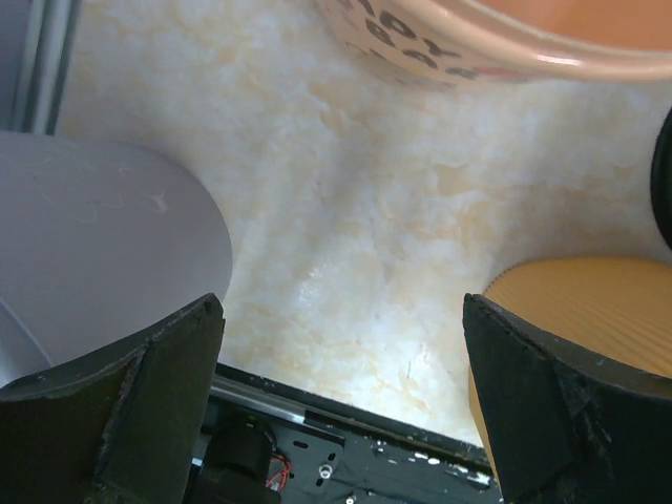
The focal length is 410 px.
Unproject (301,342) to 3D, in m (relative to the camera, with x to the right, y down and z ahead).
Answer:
(-0.038, 0.087, 0.396)

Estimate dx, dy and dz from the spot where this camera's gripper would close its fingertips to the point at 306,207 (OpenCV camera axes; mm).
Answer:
(-32, -59, 210)

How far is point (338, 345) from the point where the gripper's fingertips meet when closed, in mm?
258

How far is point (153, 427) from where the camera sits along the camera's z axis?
96 millimetres

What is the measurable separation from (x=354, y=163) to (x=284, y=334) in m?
0.173

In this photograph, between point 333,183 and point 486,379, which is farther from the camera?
point 333,183

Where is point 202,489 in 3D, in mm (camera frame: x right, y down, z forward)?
(-104, 177, 303)

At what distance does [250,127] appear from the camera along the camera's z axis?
34.1 centimetres

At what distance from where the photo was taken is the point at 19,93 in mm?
329

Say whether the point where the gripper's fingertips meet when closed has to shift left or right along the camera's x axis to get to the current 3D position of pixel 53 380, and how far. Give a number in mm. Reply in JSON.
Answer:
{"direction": "left", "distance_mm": 54}

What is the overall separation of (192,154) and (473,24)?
289mm

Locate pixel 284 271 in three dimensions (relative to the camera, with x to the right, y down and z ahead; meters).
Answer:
(-0.052, 0.017, 0.376)

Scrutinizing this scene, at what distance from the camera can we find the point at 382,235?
367 mm

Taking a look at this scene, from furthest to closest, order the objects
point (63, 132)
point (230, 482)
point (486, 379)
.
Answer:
point (63, 132)
point (230, 482)
point (486, 379)

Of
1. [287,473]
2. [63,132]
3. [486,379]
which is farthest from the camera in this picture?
[287,473]

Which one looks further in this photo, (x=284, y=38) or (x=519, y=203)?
(x=519, y=203)

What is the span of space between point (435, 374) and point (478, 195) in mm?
179

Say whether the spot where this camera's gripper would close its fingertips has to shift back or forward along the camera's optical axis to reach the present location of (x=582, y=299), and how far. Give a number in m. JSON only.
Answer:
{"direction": "forward", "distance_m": 0.127}

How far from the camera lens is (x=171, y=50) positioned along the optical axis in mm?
324

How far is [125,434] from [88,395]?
1.7 cm

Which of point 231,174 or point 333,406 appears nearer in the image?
point 231,174

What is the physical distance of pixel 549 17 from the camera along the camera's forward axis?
31.4cm

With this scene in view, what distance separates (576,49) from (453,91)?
0.244m

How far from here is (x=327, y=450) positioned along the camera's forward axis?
1.372ft

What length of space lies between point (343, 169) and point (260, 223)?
8.7 cm

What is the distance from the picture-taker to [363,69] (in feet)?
1.080

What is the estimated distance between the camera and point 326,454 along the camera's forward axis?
0.419m
